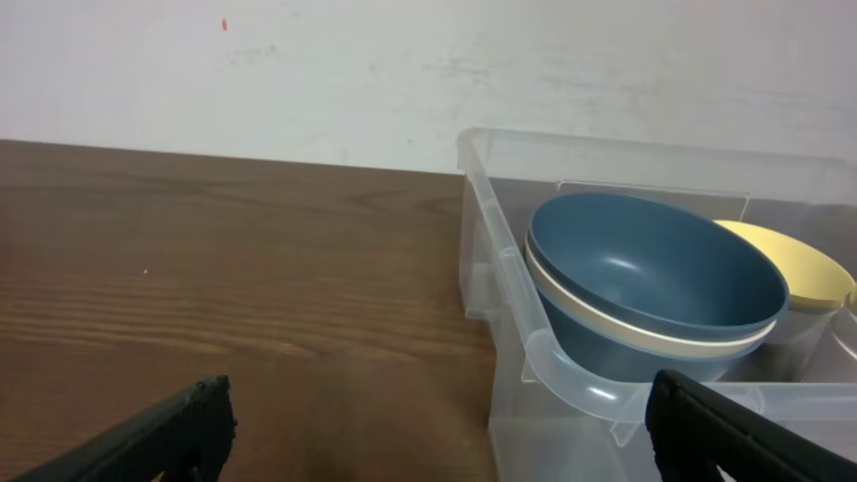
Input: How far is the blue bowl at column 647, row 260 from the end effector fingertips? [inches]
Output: 12.4 in.
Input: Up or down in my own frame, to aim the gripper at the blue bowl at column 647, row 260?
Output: Down.
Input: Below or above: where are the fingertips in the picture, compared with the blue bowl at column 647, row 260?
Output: Below.
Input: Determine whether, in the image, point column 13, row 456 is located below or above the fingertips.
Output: Below.
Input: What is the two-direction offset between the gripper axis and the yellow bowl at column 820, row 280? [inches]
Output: Right by 12.5 in, then down by 4.4 in.
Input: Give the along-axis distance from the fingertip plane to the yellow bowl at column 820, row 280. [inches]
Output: 9.1 in.
